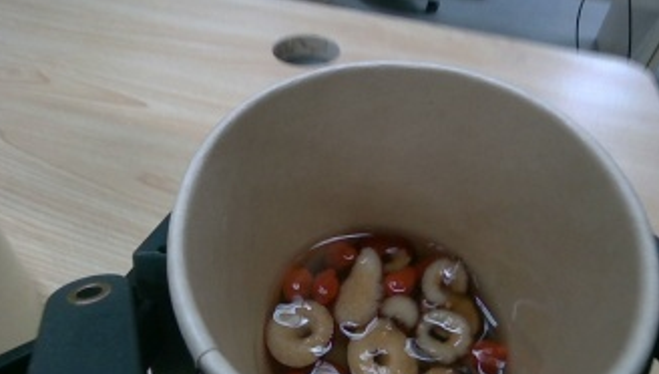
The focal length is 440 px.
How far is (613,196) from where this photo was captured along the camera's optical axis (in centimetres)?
7.2

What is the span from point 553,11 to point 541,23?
161mm

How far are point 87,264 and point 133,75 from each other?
0.499 ft

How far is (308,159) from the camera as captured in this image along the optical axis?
105 millimetres

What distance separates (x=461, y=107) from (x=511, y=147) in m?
0.014

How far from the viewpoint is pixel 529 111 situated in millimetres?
87

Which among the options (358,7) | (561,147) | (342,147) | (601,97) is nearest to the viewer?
(561,147)

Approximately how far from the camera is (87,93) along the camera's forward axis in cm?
27.2

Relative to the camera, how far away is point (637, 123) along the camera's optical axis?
0.882 ft

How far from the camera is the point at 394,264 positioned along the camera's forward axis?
129 mm

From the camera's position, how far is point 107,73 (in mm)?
289

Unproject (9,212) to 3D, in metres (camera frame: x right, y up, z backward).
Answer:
(-0.145, -0.011, -0.203)

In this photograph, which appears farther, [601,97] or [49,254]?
[601,97]

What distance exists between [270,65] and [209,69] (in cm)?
4.1

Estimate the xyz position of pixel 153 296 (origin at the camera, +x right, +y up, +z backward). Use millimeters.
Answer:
(-29, -18, -73)

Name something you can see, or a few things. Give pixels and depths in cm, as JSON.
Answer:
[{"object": "paper cup", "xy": [414, 242], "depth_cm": 13.7}]

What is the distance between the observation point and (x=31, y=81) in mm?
280

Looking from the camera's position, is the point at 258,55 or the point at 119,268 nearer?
the point at 119,268
